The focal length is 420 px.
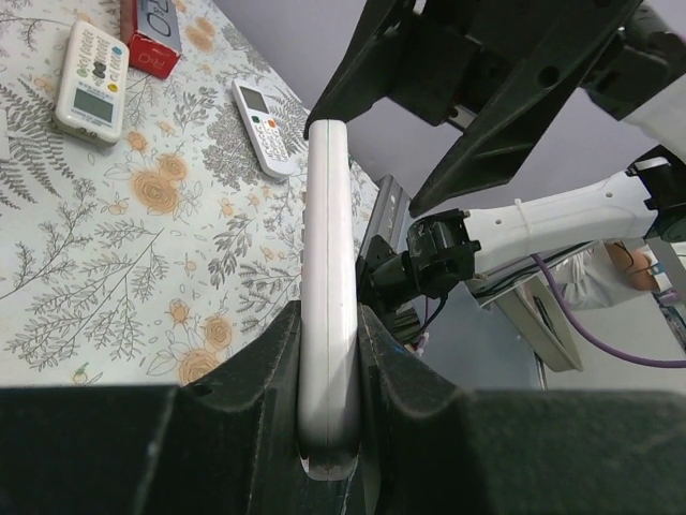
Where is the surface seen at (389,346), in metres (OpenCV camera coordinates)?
(0.013, 0.020, 0.100)

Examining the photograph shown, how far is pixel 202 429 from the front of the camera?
38 millimetres

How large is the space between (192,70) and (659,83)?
1.529 ft

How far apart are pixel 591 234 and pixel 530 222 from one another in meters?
0.067

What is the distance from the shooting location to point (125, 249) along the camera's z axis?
1.100 ft

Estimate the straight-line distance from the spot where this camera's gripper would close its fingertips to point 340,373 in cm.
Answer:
4.4

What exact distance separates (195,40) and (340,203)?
0.511 meters

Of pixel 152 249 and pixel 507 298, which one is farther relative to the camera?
pixel 507 298

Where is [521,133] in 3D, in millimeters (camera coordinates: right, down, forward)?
(93, -64, 208)

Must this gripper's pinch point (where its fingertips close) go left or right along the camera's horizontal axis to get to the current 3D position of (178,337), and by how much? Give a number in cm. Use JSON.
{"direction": "left", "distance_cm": 12.3}

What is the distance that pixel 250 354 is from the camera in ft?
0.310

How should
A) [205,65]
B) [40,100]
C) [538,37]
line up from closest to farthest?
[538,37]
[40,100]
[205,65]

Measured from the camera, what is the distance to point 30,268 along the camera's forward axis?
278mm

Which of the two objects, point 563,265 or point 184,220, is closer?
point 184,220

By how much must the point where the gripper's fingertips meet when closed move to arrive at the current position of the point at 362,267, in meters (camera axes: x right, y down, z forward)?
(0.040, -0.009, 0.429)

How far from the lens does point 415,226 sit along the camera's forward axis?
0.515 metres

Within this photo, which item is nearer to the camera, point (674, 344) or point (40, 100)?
point (40, 100)

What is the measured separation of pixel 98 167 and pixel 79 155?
16 mm

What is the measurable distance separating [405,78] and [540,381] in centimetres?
84.7

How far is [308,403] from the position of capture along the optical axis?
103 millimetres

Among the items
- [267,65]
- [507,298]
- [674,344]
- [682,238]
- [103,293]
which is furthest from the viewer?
[674,344]

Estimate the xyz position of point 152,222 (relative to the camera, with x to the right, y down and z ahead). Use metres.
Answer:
(-0.159, -0.034, 0.366)

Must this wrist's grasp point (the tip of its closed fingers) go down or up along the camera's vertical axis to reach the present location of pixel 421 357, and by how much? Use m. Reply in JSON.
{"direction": "down", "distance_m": 0.117}

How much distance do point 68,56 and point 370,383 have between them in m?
0.415

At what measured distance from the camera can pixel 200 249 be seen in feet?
1.283

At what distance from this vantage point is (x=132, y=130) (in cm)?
39.6

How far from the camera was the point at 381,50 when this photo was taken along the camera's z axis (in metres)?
0.211
